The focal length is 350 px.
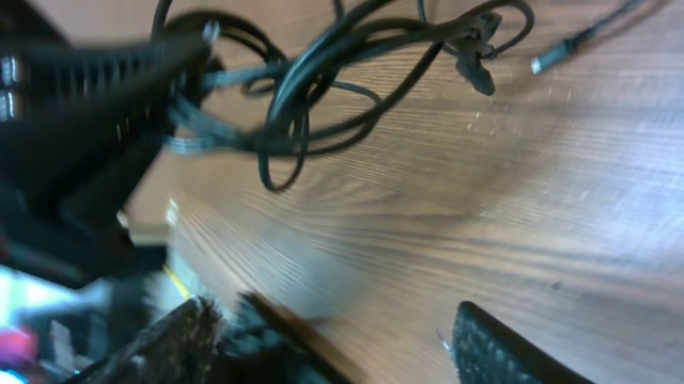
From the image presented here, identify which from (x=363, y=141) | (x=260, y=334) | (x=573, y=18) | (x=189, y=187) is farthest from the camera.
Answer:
(x=189, y=187)

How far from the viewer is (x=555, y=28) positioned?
0.244m

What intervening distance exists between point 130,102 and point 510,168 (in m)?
0.245

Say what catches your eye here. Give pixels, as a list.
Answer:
- cables [435,41]

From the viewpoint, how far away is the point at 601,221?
0.215 meters

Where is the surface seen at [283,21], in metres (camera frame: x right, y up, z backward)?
(-0.083, 0.252, -0.517)

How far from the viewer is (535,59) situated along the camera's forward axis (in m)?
0.252

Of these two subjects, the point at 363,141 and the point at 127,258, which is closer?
the point at 127,258

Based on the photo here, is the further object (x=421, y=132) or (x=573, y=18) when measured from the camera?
(x=421, y=132)

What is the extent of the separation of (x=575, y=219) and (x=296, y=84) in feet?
0.681

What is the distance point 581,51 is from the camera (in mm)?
231

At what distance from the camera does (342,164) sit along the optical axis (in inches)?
15.58

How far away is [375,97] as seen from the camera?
0.366m

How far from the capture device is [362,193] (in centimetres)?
36.8

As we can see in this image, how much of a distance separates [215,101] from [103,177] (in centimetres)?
61.7

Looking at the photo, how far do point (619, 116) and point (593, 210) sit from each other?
6.0cm

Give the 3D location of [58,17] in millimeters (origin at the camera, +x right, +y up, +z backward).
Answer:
(-520, 320, -636)

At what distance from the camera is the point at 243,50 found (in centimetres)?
61.0
